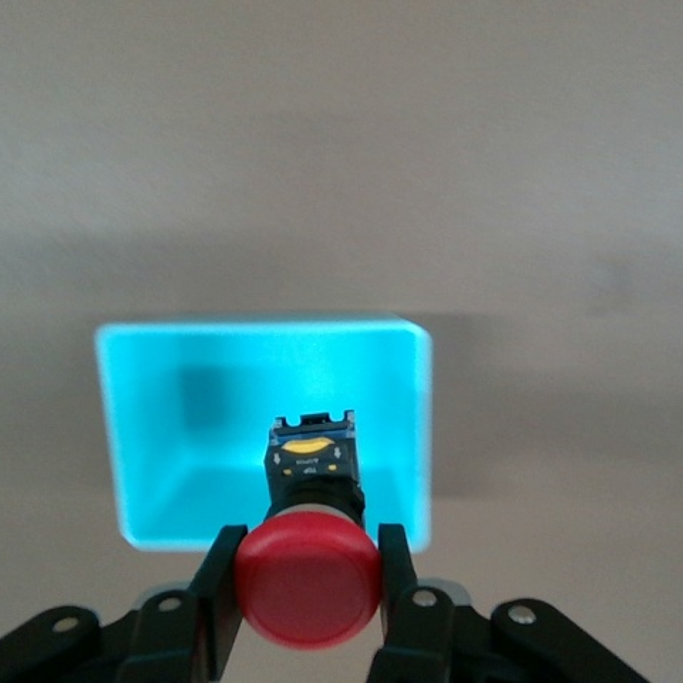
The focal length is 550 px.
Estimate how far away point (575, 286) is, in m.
0.294
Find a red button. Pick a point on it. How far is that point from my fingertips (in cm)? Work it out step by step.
Where the fingertips would meet: at (312, 556), depth: about 16.4 cm
Red button: at (306, 568), depth: about 13.8 cm
Ahead = object depth - fingertip depth = 13.8 - 16.4 = -2.6 cm
Right of the fingertips: about 0.0 cm
Down from the fingertips: about -0.7 cm
Distance = sqrt(ahead^2 + right^2 + down^2) = sqrt((-2.6)^2 + 0.0^2 + (-0.7)^2) = 2.7 cm
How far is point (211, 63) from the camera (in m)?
0.277
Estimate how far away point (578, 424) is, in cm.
31.2
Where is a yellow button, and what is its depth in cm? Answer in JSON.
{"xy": [303, 447], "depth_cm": 17.1}
